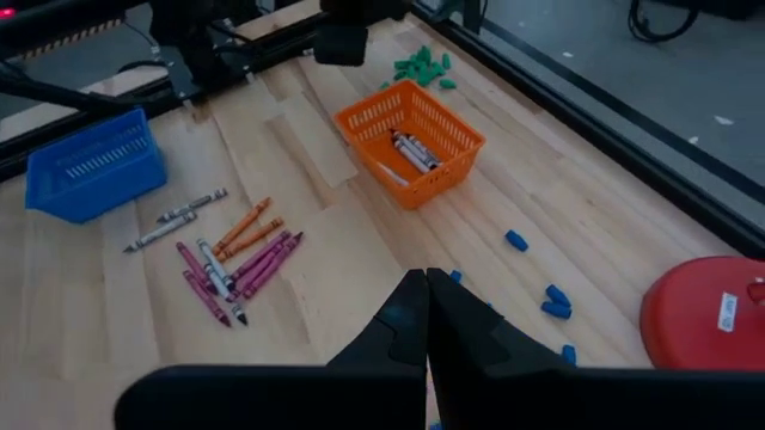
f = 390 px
- How far is the fingertip position from the magenta crayon at pixel 251,263?
- 351 mm
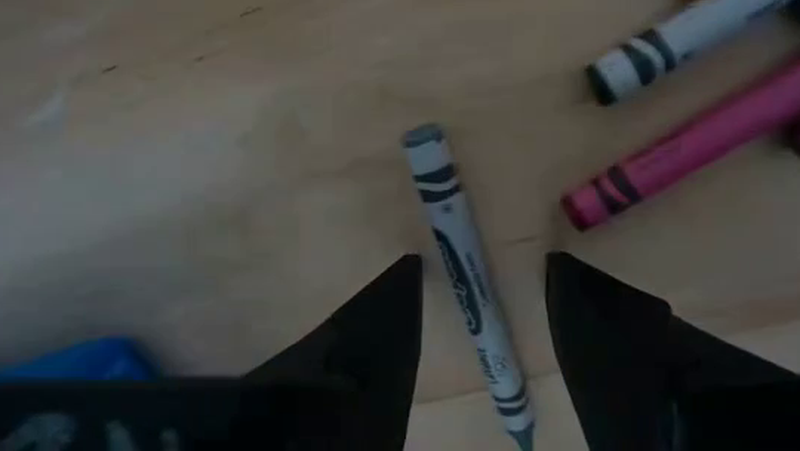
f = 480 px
- How far is the fingertip position from the grey-white crayon at pixel 427,146?
- 34 mm
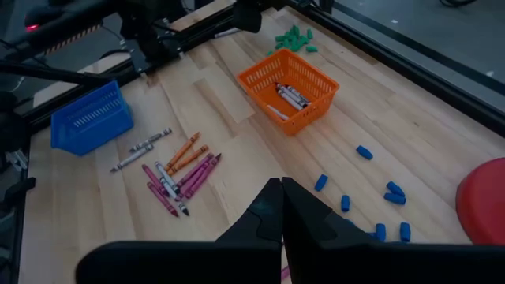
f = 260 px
- How far is the fingertip position from the magenta crayon at pixel 190,192?
- 330 mm
